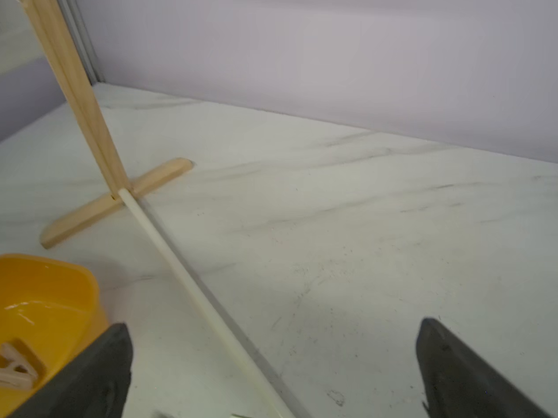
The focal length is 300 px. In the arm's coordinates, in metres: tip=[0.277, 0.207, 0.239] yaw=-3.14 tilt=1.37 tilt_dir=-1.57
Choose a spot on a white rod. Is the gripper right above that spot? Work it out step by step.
White rod: pixel (200, 298)
Spot straight below the gripper: below the picture
Error right in the picture ≈ -0.083 m
Error up in the picture ≈ 0.132 m
Picture right, in the arm's axes = (cos(yaw), sin(yaw)) = (cos(-3.14), sin(-3.14)) = (-1.000, -0.002)
Picture up, in the arm's axes = (-sin(yaw), cos(yaw)) = (0.002, -1.000)
Move = error right × picture right + error up × picture up = -0.083 × (-1.000, -0.002) + 0.132 × (0.002, -1.000) = (0.083, -0.132) m
Goal = tip + move = (0.277, 0.207) + (0.083, -0.132) = (0.360, 0.075) m
Length of the move = √(0.083² + (-0.132)²) = 0.156 m
Lined up (within 0.02 m)? 0.156 ≥ 0.02, so no
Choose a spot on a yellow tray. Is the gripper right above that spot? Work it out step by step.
Yellow tray: pixel (34, 262)
Spot straight below the gripper: below the picture
Error right in the picture ≈ -0.248 m
Error up in the picture ≈ 0.139 m
Picture right, in the arm's axes = (cos(yaw), sin(yaw)) = (cos(-3.14), sin(-3.14)) = (-1.000, -0.002)
Picture up, in the arm's axes = (-sin(yaw), cos(yaw)) = (0.002, -1.000)
Move = error right × picture right + error up × picture up = -0.248 × (-1.000, -0.002) + 0.139 × (0.002, -1.000) = (0.248, -0.139) m
Goal = tip + move = (0.277, 0.207) + (0.248, -0.139) = (0.525, 0.068) m
Length of the move = √(0.248² + (-0.139)²) = 0.284 m
Lined up (within 0.02 m)? 0.284 ≥ 0.02, so no
